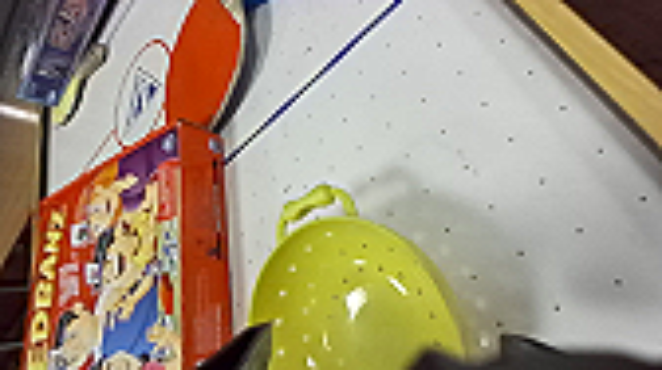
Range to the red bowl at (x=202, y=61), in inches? 14.4 inches.
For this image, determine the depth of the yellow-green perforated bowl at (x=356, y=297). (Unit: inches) 8.0 inches.
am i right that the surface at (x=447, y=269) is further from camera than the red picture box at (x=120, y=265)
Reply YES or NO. NO.
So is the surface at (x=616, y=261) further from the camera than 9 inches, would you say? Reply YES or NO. NO.
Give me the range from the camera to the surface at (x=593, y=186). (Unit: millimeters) 153 millimeters.
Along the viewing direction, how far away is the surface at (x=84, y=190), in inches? 14.5 inches.
